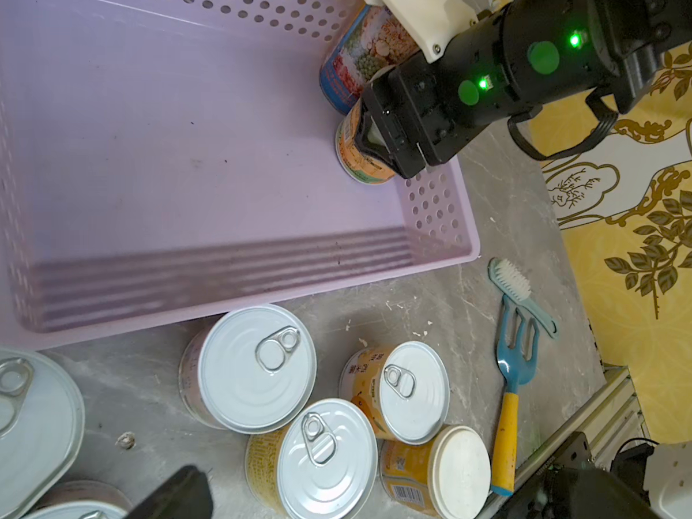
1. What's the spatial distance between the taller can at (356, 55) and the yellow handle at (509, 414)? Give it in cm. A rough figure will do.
39 cm
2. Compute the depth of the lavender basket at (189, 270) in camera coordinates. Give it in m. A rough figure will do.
0.30 m
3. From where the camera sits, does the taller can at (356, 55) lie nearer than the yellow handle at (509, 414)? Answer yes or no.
yes
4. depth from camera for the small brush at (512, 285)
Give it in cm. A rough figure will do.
49 cm
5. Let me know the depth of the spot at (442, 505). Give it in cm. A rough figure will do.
28 cm
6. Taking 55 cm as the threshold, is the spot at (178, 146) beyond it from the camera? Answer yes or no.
no
